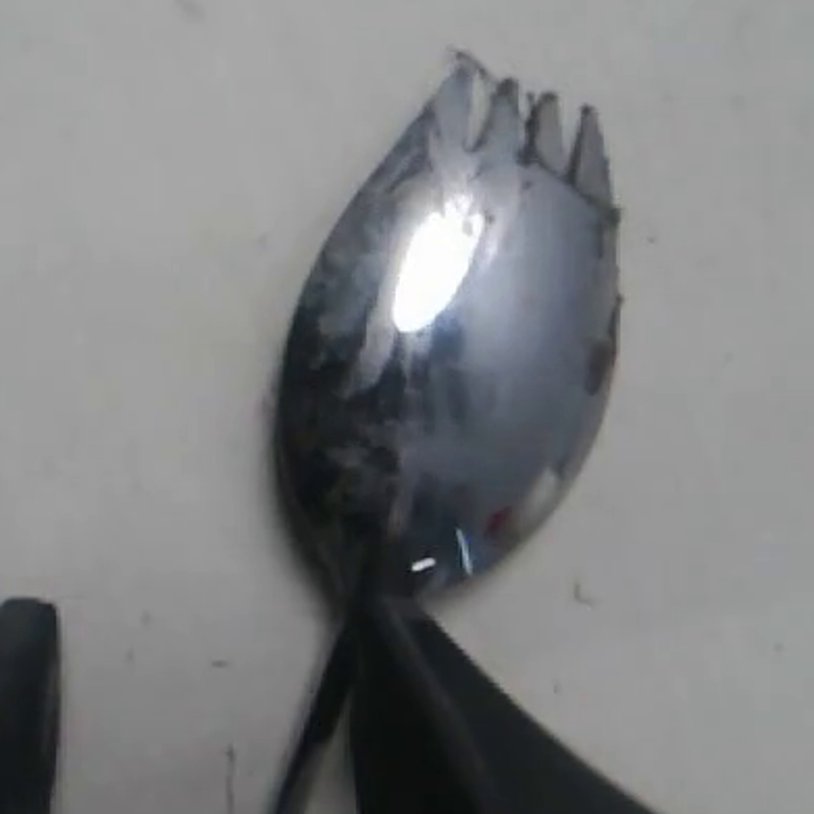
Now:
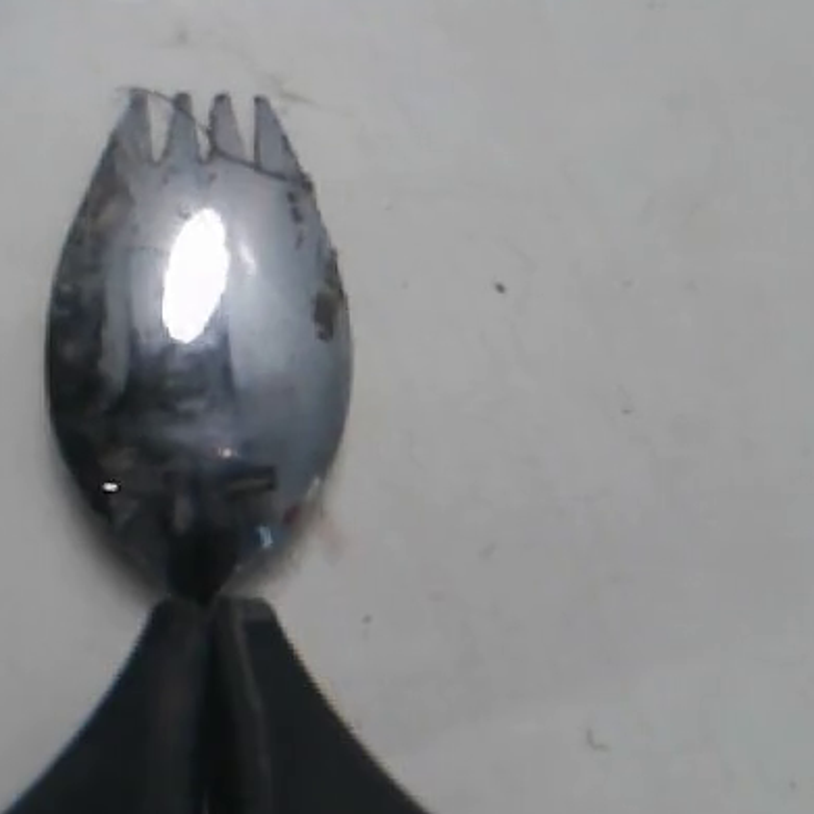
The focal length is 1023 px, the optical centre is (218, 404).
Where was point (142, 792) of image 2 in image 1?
on the gripper
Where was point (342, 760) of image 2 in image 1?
on the gripper
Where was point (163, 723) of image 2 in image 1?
on the gripper
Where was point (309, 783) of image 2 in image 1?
on the gripper
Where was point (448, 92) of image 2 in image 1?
out of view
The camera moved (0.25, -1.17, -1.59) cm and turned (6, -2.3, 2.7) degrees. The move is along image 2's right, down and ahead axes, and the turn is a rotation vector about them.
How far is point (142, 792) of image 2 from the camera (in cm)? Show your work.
In image 1: it moves with the camera, so can't triangulate
Depth by eye ≈ 7.7 cm
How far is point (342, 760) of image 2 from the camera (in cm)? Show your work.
In image 1: it moves with the camera, so can't triangulate
Depth by eye ≈ 8.3 cm
